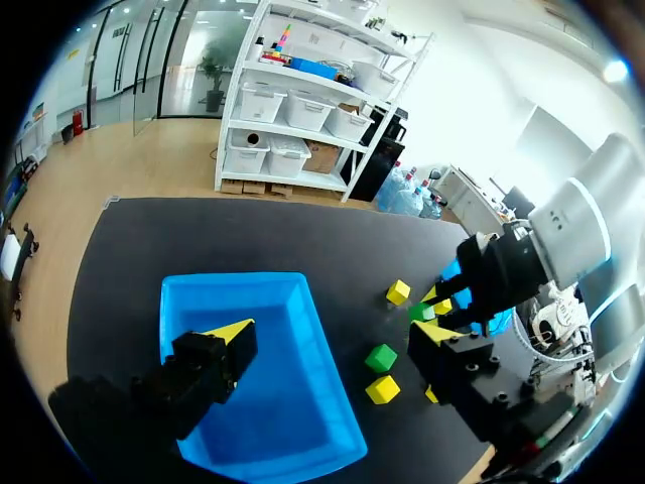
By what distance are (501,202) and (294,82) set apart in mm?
2794

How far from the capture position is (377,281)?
39.6 cm

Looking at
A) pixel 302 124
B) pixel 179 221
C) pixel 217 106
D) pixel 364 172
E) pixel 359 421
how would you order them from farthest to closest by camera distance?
pixel 217 106
pixel 364 172
pixel 302 124
pixel 179 221
pixel 359 421

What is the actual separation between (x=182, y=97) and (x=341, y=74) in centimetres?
239.7

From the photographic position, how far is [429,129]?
7.312ft

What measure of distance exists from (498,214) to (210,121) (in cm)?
386.3

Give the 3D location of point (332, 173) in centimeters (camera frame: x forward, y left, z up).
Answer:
(189.6, 0.1, 67.4)

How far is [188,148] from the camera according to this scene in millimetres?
1645

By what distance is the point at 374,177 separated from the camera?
1.911 metres

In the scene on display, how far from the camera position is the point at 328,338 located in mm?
284

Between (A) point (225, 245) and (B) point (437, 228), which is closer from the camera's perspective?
(A) point (225, 245)

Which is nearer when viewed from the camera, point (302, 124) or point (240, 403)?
point (240, 403)

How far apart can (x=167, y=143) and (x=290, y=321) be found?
8.109 ft

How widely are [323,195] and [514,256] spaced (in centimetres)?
182.7

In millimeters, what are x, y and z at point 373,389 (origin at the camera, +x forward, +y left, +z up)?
(233, -55, -191)

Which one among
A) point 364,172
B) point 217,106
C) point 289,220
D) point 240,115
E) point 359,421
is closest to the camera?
point 359,421

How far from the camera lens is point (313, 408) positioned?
0.676ft

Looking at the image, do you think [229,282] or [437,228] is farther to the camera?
[437,228]

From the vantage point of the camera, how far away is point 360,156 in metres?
1.763

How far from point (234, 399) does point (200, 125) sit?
301.4 cm

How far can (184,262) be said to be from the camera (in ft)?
0.866

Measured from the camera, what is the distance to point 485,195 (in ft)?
7.030

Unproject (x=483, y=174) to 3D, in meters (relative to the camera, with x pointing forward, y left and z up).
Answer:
(2.804, -2.581, 1.222)
